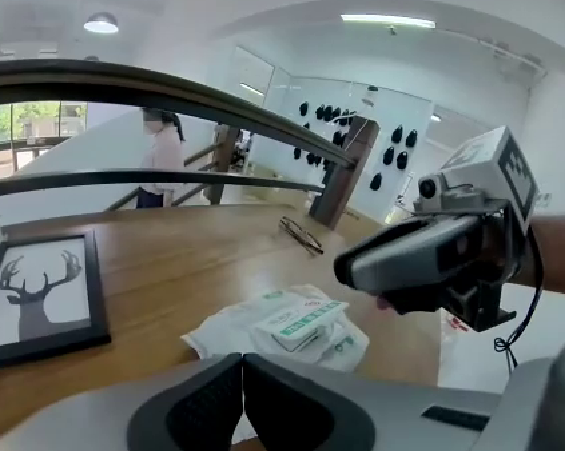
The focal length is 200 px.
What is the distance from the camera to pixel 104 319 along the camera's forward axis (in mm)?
134

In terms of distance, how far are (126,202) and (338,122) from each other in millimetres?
3244

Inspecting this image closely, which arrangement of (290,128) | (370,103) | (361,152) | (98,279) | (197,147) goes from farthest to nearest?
(197,147) > (361,152) > (370,103) > (290,128) > (98,279)

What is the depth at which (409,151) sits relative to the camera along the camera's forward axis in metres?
2.673

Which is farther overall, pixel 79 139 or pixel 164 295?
pixel 79 139

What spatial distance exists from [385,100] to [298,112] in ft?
4.964

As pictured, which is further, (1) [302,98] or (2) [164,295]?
(1) [302,98]

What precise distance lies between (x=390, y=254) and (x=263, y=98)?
4.184 meters

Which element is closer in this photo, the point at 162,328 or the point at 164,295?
the point at 162,328

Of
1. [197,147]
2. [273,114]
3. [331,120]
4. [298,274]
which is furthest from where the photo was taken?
[331,120]

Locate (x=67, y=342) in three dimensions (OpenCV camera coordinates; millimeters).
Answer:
(-185, 98, 96)

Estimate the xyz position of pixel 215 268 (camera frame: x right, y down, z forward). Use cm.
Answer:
(-10.1, 6.5, 29.0)

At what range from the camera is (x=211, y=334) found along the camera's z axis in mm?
153

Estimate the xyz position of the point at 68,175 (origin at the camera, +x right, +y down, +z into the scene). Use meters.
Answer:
(-0.426, -0.125, 0.276)

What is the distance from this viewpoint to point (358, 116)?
1236 millimetres

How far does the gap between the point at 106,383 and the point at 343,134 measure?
3.681 m

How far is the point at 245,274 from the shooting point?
30.7 cm

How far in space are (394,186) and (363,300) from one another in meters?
2.954

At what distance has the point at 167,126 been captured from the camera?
1190 mm

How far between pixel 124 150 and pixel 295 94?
3.289 metres

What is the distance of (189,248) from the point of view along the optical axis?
1.015 ft

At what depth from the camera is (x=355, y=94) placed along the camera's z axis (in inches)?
118.85

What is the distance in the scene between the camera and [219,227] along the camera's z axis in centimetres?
41.6
